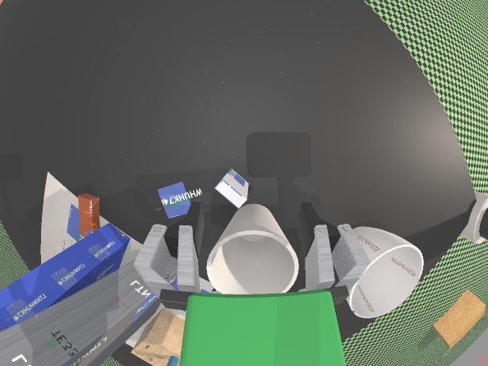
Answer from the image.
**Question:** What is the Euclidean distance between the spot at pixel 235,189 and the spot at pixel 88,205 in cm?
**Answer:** 20

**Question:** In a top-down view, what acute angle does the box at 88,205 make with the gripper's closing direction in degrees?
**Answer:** 80

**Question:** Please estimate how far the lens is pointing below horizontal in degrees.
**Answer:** 79

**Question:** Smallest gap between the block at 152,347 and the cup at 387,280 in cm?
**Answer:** 21

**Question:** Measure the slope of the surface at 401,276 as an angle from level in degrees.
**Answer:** 84

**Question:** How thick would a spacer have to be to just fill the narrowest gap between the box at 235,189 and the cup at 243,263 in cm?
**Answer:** 1

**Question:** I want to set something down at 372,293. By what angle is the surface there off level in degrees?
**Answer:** 82

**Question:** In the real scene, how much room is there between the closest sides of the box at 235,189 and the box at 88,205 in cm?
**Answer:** 17

